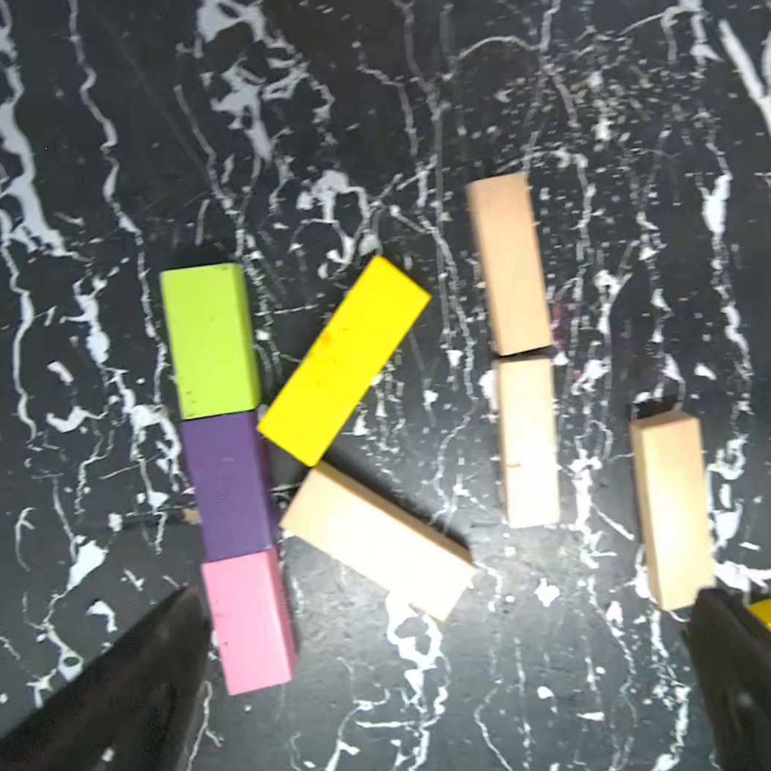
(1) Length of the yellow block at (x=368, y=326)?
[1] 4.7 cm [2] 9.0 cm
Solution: 2
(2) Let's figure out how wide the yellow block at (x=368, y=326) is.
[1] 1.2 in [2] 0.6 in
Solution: 1
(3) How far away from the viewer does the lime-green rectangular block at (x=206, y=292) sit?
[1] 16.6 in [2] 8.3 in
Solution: 2
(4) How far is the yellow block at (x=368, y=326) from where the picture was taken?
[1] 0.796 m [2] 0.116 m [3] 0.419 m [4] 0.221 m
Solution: 4
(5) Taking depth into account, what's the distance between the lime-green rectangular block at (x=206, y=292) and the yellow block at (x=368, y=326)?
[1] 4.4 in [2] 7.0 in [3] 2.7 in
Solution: 3
